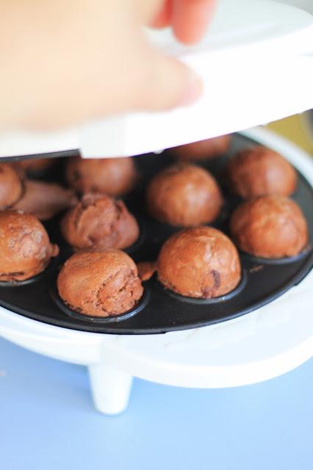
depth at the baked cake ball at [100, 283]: 41.8cm.
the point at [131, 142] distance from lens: 36.7cm.
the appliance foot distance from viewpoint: 43.3cm.
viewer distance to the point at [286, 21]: 40.9cm.
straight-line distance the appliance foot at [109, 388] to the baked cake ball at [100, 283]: 5.6cm.
